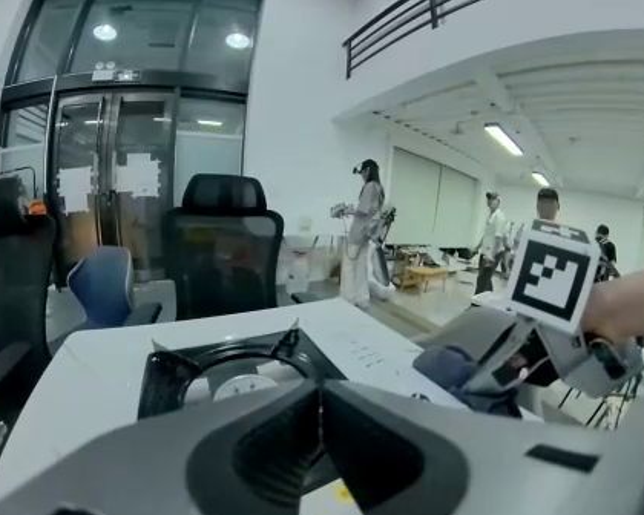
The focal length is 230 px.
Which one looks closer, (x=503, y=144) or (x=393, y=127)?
(x=503, y=144)

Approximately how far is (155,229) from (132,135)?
121.4cm

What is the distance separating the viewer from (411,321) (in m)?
2.496

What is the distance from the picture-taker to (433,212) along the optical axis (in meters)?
4.562

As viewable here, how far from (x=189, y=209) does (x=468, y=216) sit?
20.088ft

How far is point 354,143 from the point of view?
3.350 m

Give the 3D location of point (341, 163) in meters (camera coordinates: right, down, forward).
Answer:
(0.285, -1.408, 3.318)

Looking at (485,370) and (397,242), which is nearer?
(485,370)

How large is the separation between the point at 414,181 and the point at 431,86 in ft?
7.591

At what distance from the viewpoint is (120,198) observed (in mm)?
2257

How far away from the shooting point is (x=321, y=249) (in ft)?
10.534

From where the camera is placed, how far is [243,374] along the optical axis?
0.226 m

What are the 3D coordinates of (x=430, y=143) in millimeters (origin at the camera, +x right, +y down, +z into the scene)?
(2105, -2252, 4066)

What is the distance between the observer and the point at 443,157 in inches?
169.89

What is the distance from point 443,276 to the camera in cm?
409.4

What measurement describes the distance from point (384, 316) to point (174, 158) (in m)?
3.191

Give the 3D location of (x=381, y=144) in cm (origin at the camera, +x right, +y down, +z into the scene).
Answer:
(97.3, -187.3, 358.2)

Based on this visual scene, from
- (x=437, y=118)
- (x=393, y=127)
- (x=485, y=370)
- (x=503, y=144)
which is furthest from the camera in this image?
(x=393, y=127)

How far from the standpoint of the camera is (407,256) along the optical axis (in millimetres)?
4021

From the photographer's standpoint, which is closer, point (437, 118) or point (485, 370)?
point (485, 370)

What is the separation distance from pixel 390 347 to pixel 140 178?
324.1 centimetres

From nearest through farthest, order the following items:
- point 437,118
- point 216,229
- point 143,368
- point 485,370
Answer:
point 485,370 < point 143,368 < point 216,229 < point 437,118

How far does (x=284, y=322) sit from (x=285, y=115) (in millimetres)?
3085
